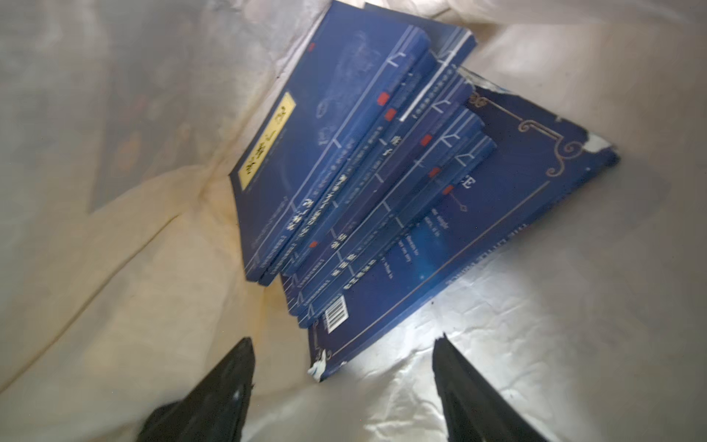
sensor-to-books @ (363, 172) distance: 16.7 cm
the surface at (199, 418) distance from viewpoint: 6.2 cm
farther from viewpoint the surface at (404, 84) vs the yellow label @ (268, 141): the yellow label @ (268, 141)
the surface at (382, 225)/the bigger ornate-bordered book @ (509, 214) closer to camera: the bigger ornate-bordered book @ (509, 214)
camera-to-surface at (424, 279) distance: 15.5 cm
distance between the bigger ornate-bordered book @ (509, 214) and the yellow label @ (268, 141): 19.6 cm
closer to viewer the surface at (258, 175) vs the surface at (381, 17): the surface at (381, 17)
